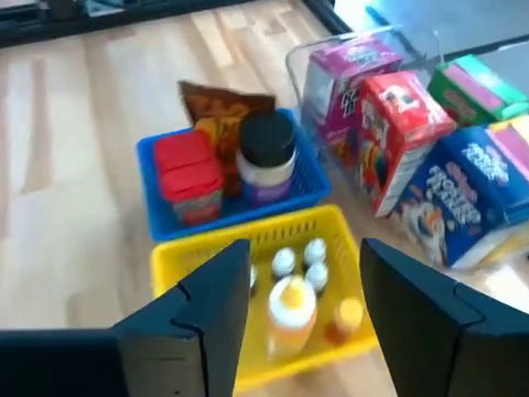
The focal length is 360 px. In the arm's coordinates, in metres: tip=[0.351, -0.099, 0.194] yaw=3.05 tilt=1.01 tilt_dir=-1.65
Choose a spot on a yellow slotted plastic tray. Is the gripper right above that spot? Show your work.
Yellow slotted plastic tray: at (284, 231)
Where the gripper would land: (299, 368)
Gap right in the picture ~ -0.009 m
Gap up in the picture ~ 0.109 m
Picture right, in the arm's axes = (cos(yaw), sin(yaw)) = (cos(3.05), sin(3.05)) = (-0.996, 0.091)
Picture up, in the arm's axes = (-sin(yaw), cos(yaw)) = (-0.091, -0.996)
Move = gap right * picture right + gap up * picture up = -0.009 * (-0.996, 0.091) + 0.109 * (-0.091, -0.996) = (-0.001, -0.109) m
New position = tip + move = (0.351, -0.099) + (-0.001, -0.109) = (0.350, -0.208) m
Distance to move = sqrt((-0.001)**2 + (-0.109)**2) = 0.109 m
Lined up (within 0.02 m)? 0.109 >= 0.02, so no
